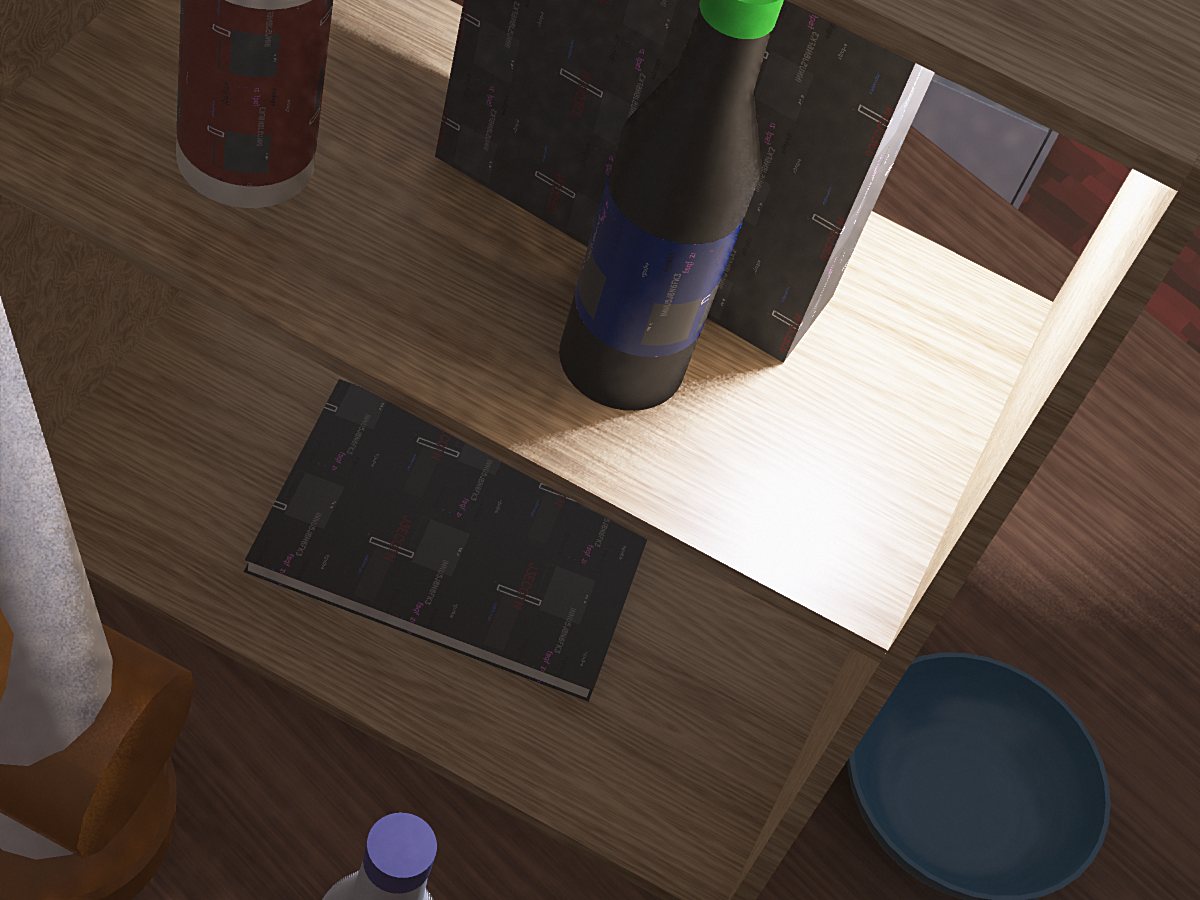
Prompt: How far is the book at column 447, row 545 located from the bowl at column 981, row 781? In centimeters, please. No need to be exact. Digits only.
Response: 35

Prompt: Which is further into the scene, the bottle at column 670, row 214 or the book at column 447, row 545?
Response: book

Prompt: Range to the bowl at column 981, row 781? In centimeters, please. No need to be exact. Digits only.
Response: 117

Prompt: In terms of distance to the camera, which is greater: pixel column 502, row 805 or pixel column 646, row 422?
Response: pixel column 502, row 805

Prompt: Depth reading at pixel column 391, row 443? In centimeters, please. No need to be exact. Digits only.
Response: 120

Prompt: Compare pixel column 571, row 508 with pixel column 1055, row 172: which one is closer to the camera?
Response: pixel column 571, row 508

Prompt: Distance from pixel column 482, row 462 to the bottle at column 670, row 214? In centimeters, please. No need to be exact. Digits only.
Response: 45

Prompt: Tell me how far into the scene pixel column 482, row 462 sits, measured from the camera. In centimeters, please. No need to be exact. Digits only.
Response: 121

